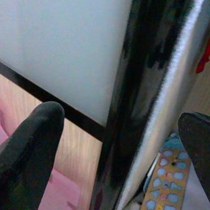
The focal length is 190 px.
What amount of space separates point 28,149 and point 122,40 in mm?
102

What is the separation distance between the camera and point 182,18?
10.9 cm

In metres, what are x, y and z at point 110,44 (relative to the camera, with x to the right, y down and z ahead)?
(0.005, -0.046, 0.142)

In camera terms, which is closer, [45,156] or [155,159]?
[45,156]

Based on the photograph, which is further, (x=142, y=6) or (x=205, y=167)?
(x=142, y=6)

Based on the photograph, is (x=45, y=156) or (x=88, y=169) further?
(x=88, y=169)

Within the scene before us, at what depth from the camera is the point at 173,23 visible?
11.2 centimetres

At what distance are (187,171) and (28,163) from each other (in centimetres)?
59.7

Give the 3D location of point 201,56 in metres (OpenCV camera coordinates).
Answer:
(0.208, -0.105, 0.394)

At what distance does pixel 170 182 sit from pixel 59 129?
0.556m

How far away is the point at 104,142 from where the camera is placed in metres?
0.192

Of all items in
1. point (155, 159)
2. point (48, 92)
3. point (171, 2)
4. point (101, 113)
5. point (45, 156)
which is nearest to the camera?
point (45, 156)

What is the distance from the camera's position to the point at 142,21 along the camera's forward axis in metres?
0.116

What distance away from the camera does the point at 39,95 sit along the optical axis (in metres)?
0.242

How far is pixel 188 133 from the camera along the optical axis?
0.298 ft

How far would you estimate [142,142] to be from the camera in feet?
0.572

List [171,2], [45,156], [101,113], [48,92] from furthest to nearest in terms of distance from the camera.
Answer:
[48,92] → [101,113] → [171,2] → [45,156]

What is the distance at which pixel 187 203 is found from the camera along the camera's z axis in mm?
492

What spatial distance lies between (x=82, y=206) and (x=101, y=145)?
140mm

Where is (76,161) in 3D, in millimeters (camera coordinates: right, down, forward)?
(-36, 73, 246)

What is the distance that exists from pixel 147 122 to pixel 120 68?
0.052m

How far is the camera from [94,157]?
21.9 cm

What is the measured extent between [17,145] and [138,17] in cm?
10.0
